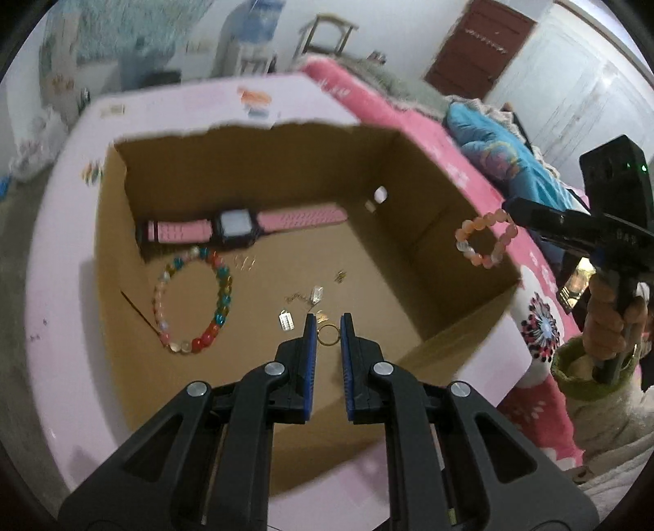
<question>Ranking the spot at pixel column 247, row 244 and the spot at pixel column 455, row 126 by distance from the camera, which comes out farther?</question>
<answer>The spot at pixel column 455, row 126</answer>
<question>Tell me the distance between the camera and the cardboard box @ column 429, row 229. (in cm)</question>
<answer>27.0cm</answer>
